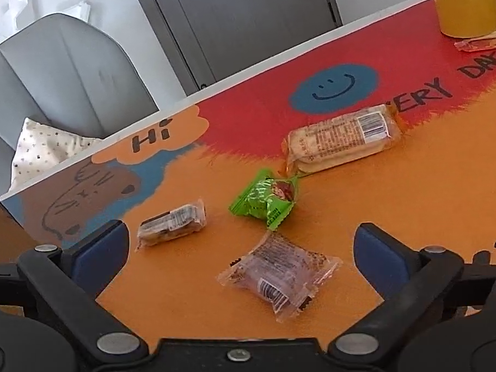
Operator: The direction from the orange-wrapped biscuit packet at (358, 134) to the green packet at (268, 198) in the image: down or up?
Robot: Down.
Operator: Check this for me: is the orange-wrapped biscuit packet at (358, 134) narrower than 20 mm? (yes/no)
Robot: No.
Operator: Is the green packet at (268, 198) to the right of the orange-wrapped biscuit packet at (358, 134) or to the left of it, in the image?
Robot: Left.
